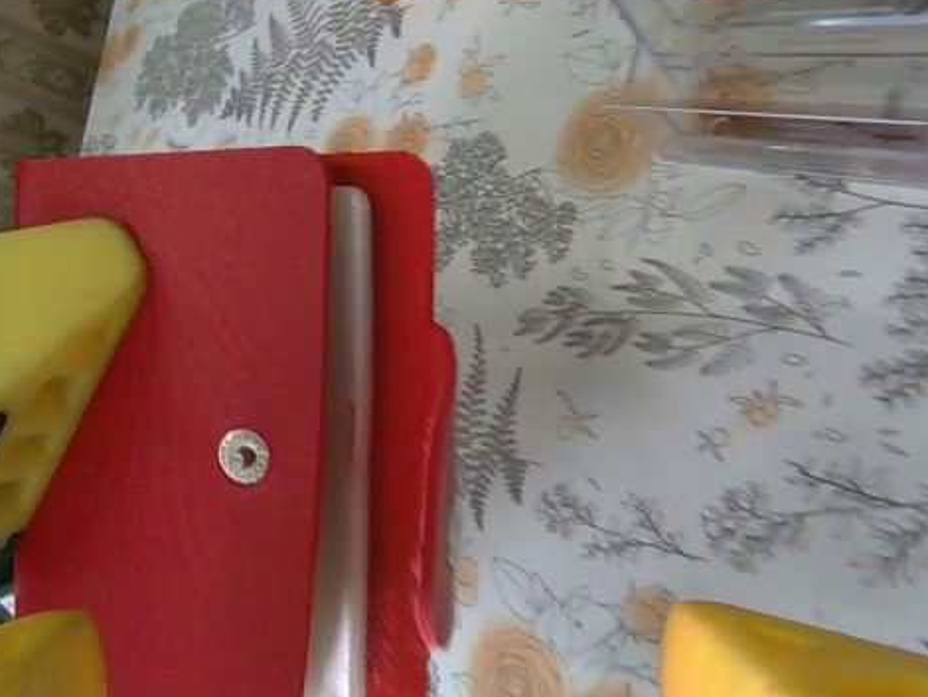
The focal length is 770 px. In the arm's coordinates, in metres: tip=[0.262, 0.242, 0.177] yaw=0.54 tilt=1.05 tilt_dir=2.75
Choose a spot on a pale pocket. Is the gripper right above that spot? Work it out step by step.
Pale pocket: at (354, 470)
Where the gripper would land: (829, 620)
Offset right in the image ≈ -0.024 m
Offset up in the image ≈ 0.027 m
Image right, in the arm's axes = (cos(yaw), sin(yaw)) = (cos(0.54), sin(0.54)) = (0.858, 0.514)
Image up, in the arm's axes = (-sin(yaw), cos(yaw)) = (-0.514, 0.858)
Move = offset right × image right + offset up × image up = -0.024 × (0.858, 0.514) + 0.027 × (-0.514, 0.858) = (-0.034, 0.011) m
Goal = tip + move = (0.262, 0.242) + (-0.034, 0.011) = (0.228, 0.253) m
Distance to move = √((-0.034)² + 0.011²) = 0.036 m
Lined up (within 0.02 m)? 0.036 ≥ 0.02, so no
